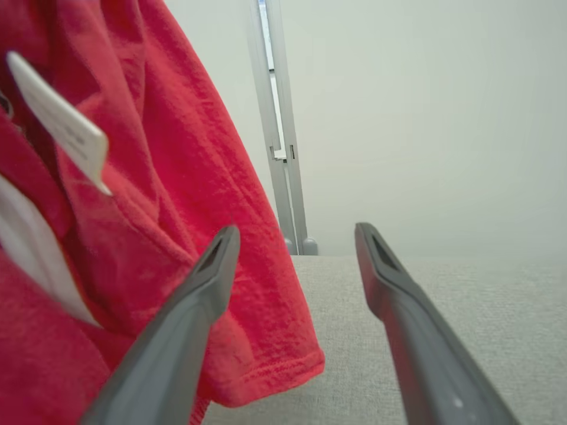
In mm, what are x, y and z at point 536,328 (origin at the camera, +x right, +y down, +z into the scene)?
(248, 114, 274)

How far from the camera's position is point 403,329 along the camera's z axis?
69 mm

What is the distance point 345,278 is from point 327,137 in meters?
0.407

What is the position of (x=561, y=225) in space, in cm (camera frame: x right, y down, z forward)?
(63.9, 2.9, 64.0)

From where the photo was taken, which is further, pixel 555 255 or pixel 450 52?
pixel 555 255

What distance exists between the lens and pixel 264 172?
0.766 meters

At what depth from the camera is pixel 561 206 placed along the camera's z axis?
62.6 centimetres

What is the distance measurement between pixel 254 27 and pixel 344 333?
2.156 ft

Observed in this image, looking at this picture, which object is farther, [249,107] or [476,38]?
[249,107]

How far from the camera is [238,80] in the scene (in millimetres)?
698

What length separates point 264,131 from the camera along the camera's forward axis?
731 millimetres

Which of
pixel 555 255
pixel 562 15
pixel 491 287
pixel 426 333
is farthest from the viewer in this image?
pixel 555 255

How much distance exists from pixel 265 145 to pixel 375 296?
69.2 centimetres

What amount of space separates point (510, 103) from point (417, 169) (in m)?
0.221

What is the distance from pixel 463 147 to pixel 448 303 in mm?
450

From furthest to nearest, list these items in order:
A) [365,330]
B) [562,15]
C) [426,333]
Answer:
[562,15], [365,330], [426,333]

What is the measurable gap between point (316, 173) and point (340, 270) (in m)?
0.367

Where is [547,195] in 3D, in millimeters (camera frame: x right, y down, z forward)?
(590, -39, 626)

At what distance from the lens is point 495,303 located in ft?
1.036

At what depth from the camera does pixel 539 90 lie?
0.561 m

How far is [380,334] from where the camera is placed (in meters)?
0.291

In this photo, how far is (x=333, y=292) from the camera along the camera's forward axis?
368mm

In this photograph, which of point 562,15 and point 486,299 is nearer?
point 486,299
